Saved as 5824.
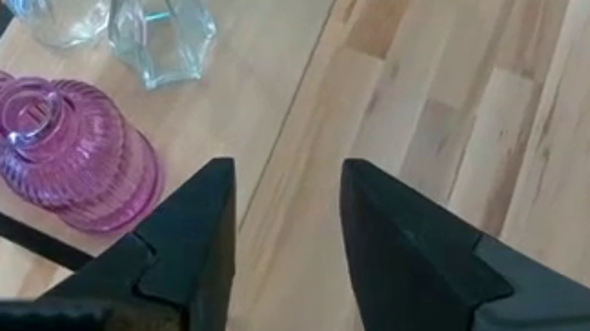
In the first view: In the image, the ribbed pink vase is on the left.
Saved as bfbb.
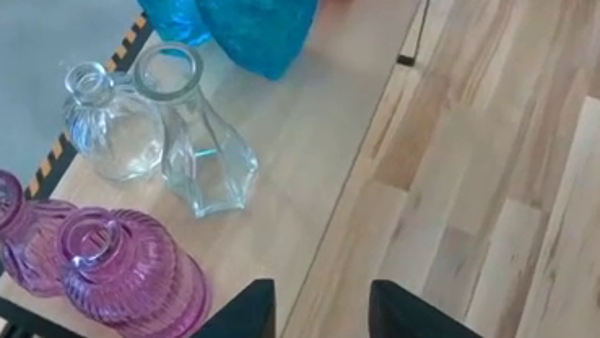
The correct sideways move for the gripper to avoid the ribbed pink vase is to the right.
